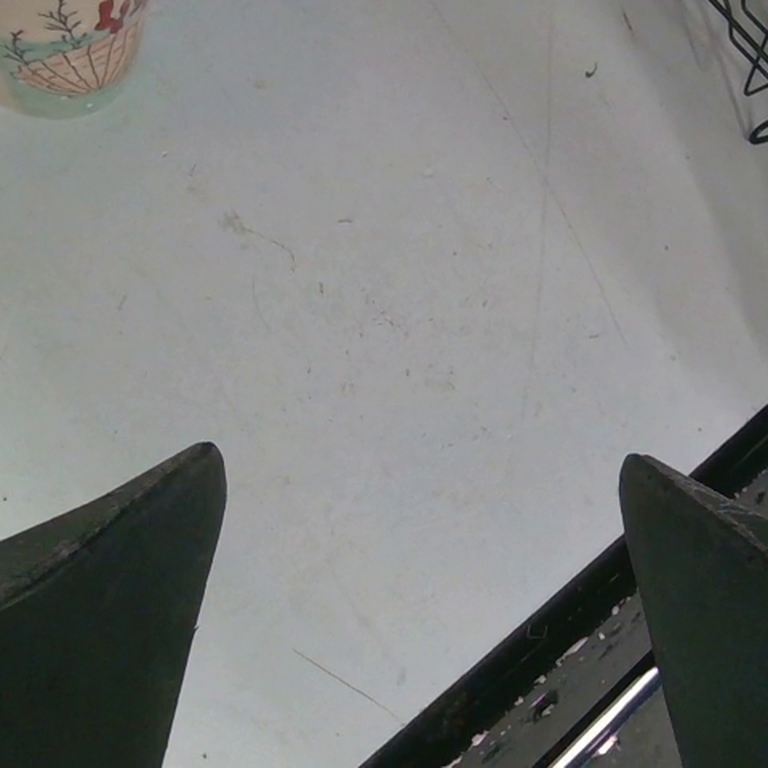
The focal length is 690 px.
Q1. With 0.08 meters more along my pointing direction, would I still be short of the tan mug at column 42, row 52?
[A] No [B] Yes
A1. [B]

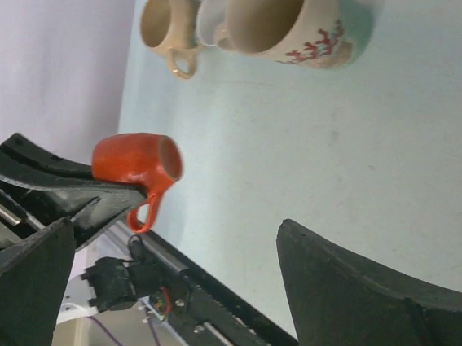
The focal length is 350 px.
Q2. With 0.2 meters more along my pointing direction, would I still be short of the small red cup?
[A] Yes [B] No
A2. [B]

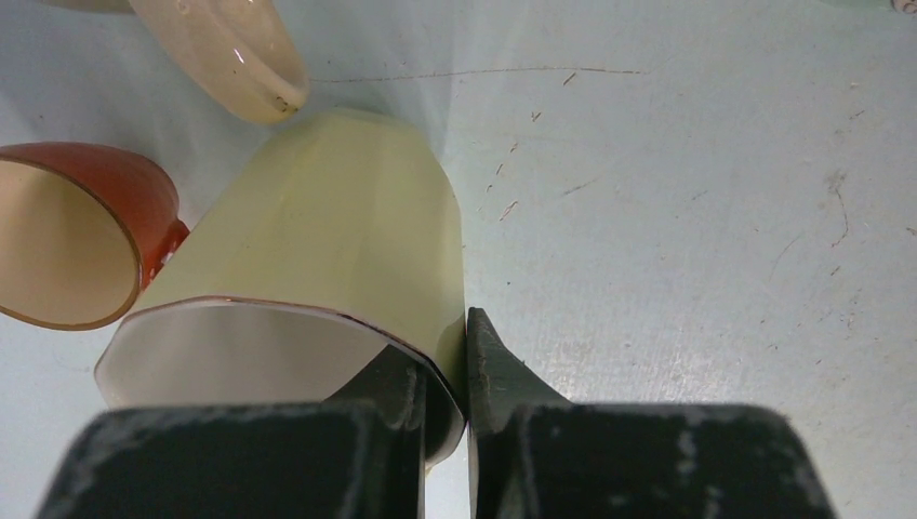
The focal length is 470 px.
Q3. With 0.041 meters more along my pointing direction, would I still be short of the small orange cup?
[A] No [B] Yes
A3. [A]

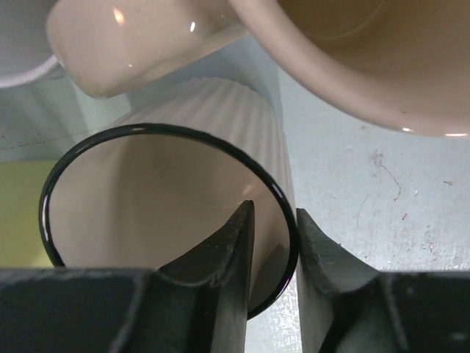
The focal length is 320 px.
Q4. With 0.05 meters more along my pointing direction, would I still be short of the black-rimmed white cup at column 147, row 187?
[A] No [B] Yes
A4. [A]

